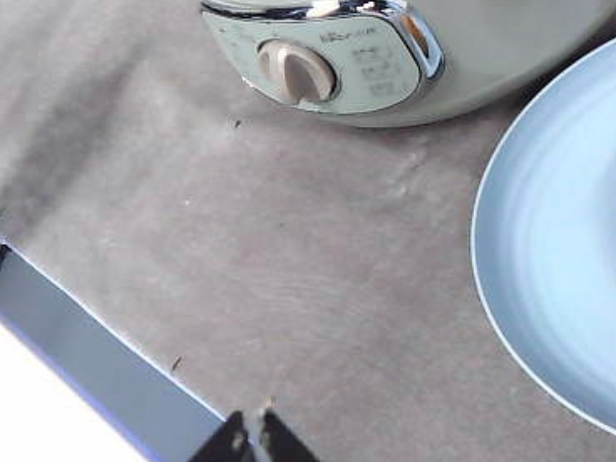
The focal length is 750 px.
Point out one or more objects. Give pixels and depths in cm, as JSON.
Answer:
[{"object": "plate", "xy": [558, 307], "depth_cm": 33.8}]

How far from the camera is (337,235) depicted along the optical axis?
411 mm

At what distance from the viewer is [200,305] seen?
431mm

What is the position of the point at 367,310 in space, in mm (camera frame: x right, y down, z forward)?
(30, 41, 384)

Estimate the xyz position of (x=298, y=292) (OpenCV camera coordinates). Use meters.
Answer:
(-0.005, 0.033, 0.406)

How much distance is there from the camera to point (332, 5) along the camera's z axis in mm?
323

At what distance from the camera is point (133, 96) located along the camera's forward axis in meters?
0.535

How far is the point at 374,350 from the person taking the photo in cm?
37.3

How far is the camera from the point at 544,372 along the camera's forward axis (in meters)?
0.317

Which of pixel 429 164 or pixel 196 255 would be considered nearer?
pixel 429 164

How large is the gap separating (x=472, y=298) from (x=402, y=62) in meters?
0.114

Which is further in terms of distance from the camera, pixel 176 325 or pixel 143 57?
pixel 143 57

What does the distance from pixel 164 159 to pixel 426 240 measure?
7.66 inches

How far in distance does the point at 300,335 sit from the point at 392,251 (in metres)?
0.065

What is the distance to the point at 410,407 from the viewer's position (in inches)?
13.87

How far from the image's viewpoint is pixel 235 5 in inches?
13.75

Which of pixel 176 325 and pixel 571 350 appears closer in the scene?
pixel 571 350

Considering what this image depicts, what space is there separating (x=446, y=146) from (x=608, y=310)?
0.403 ft
